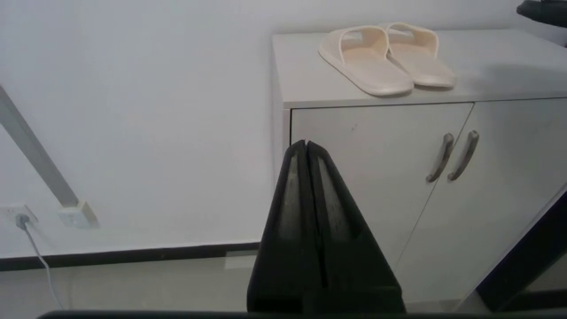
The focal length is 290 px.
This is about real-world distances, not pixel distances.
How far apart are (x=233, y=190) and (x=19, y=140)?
1.804 ft

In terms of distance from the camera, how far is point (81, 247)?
3.308ft

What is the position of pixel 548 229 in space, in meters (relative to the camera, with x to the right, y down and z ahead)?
(0.705, 0.176, 0.744)

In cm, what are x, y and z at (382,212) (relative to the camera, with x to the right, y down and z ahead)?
(19.8, 9.6, 56.2)

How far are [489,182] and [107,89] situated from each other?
2.714 feet

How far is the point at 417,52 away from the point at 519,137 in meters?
0.220

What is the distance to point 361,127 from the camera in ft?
1.380

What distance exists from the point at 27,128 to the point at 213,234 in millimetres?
610

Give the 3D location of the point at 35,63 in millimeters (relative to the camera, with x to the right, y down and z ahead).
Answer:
(-524, -213, 615)

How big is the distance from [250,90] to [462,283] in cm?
79.4

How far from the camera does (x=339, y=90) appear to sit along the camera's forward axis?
0.407 m

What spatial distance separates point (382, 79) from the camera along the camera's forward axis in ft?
1.326

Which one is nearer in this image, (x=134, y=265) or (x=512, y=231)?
(x=512, y=231)

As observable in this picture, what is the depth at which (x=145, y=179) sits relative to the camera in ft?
2.763

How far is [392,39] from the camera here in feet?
1.608

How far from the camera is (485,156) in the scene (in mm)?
489

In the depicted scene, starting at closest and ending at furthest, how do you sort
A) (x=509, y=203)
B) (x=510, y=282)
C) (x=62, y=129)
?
(x=509, y=203)
(x=62, y=129)
(x=510, y=282)

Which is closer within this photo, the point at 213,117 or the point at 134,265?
the point at 213,117

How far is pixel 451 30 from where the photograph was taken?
0.665m

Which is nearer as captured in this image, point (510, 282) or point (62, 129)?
point (62, 129)

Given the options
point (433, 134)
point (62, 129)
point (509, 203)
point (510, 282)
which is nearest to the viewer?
point (433, 134)

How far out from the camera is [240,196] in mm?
922

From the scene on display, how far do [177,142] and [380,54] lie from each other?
0.547 meters
